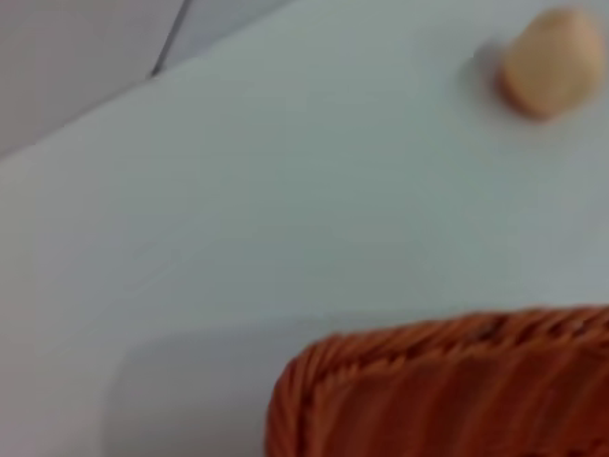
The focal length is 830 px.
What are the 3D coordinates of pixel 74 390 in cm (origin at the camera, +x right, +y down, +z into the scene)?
(-8.0, 5.7, 29.1)

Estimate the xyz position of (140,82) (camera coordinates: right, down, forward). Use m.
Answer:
(-0.072, -0.064, 0.363)

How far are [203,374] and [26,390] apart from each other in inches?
2.48

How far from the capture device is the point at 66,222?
12.56 inches

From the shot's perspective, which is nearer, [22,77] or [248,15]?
[22,77]

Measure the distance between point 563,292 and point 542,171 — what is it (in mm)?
68

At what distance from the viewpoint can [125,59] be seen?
1.100ft

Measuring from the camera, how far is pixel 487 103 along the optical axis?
0.444m

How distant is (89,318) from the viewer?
0.305 meters

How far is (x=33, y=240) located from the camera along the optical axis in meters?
0.311

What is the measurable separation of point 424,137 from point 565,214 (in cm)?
8.2

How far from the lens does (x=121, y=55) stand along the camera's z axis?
330 millimetres

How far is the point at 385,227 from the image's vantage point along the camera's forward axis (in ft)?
1.238

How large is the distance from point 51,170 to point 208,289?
7.8cm

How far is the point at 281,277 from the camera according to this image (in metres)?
0.345

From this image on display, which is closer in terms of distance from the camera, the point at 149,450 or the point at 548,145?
the point at 149,450

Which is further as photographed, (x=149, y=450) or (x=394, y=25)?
(x=394, y=25)

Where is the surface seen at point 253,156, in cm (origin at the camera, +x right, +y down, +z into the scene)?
(-2.2, -3.2, 36.8)

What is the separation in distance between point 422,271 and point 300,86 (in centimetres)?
10.6

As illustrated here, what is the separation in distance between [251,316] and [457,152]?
0.491 feet

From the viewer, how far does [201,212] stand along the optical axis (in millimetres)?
344
